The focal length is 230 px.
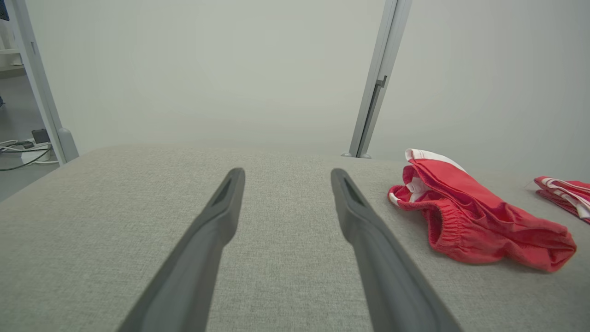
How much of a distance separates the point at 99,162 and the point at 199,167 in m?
0.17

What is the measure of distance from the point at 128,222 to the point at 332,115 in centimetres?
60.4

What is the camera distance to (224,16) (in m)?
0.60

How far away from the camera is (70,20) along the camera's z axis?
598mm

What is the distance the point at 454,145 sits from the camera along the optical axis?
2.526 ft

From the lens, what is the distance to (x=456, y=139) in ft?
2.49

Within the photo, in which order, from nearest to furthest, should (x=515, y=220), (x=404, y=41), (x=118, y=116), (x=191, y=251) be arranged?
(x=191, y=251)
(x=515, y=220)
(x=404, y=41)
(x=118, y=116)

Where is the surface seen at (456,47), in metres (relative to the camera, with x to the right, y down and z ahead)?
(0.463, -0.319, 0.627)

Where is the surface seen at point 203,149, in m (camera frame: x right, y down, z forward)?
(-0.176, -0.020, 0.439)

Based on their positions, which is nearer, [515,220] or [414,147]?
[515,220]

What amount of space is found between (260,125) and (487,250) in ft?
2.08

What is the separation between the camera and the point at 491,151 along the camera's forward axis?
0.78 m

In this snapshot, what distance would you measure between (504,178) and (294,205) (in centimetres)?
44.6

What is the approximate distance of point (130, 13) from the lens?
0.59m

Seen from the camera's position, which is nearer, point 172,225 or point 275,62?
point 172,225

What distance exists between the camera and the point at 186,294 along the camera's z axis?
55 millimetres

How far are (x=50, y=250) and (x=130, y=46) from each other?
636 mm

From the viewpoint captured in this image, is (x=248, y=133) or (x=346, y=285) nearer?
(x=346, y=285)

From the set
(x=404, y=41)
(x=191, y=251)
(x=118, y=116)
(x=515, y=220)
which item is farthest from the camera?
(x=118, y=116)

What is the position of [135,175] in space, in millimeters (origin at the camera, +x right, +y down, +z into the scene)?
(-237, 25, 335)

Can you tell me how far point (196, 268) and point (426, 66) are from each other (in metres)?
0.78

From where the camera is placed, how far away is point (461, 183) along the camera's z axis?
28.4cm

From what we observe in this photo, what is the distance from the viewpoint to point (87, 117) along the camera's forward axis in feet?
2.42
